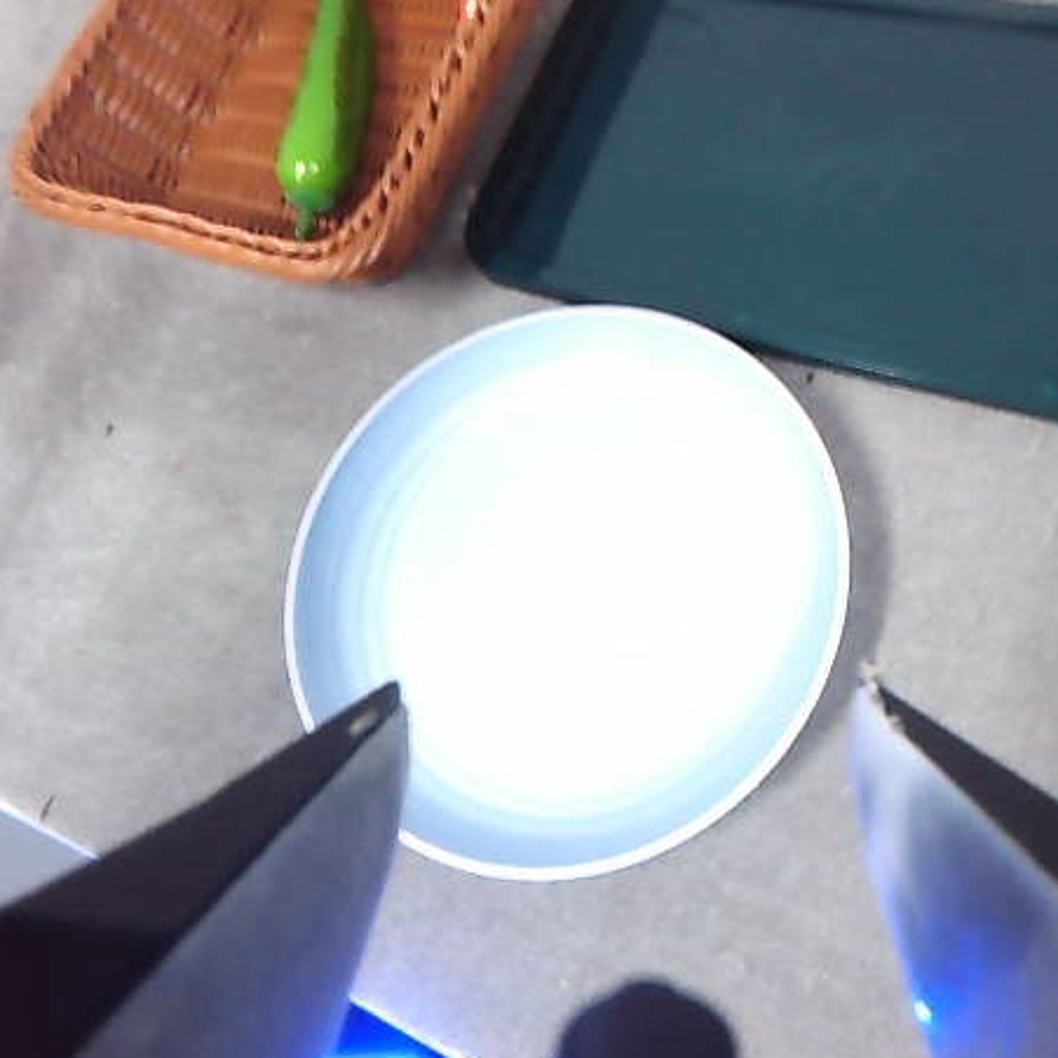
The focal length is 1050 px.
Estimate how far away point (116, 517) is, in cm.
44.5
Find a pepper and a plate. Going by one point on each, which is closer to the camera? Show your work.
Pepper: at (334, 99), depth ≈ 44.0 cm
Plate: at (578, 533), depth ≈ 38.5 cm
Depths: 38.5 < 44.0
Answer: plate
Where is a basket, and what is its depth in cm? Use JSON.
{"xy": [160, 116], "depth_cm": 48.3}
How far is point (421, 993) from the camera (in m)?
0.344
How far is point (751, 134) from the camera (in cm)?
41.8
